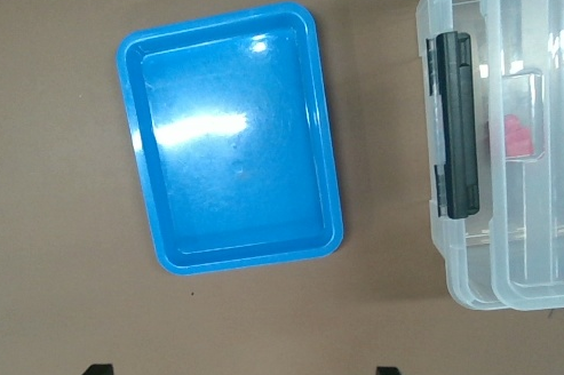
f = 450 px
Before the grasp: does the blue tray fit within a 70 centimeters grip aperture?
Yes.
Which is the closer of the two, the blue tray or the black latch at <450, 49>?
The black latch.
